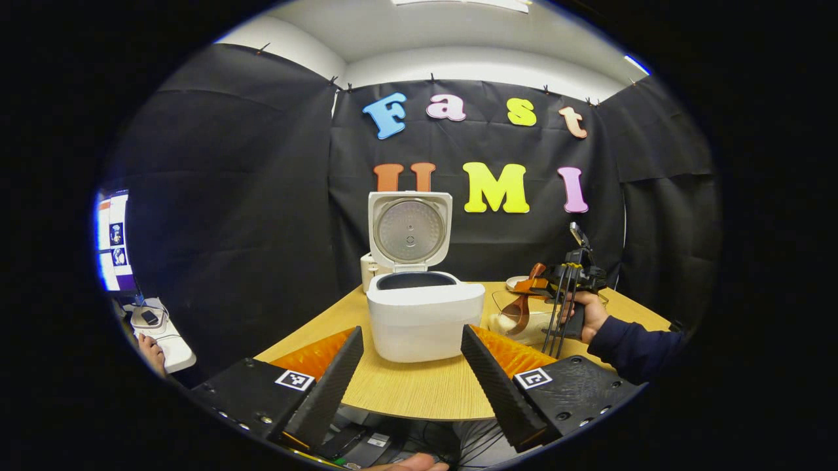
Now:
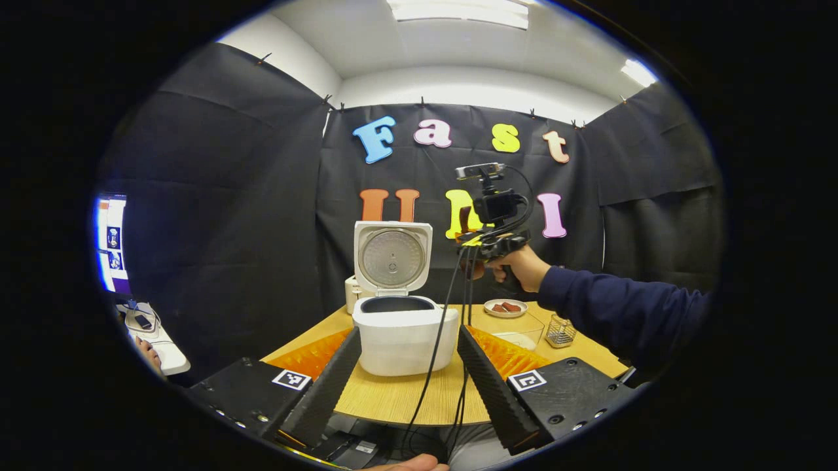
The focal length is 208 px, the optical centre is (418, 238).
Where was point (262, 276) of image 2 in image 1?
[274, 258]
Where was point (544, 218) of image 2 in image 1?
[565, 192]
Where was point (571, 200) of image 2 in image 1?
[591, 175]
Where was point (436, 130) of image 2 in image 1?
[449, 104]
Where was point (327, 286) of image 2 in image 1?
[343, 265]
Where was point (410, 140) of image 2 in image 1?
[423, 115]
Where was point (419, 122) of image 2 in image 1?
[430, 97]
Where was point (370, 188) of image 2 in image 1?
[384, 163]
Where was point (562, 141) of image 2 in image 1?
[578, 117]
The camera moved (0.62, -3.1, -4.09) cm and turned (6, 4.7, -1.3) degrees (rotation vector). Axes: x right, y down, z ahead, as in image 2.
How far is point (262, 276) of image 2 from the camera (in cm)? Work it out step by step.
Match in image 1: (274, 258)
Lens distortion: too large to triangulate
Depth: about 71.6 cm
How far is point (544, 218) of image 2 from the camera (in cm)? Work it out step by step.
Match in image 1: (565, 192)
Lens distortion: too large to triangulate
Depth: about 102.4 cm
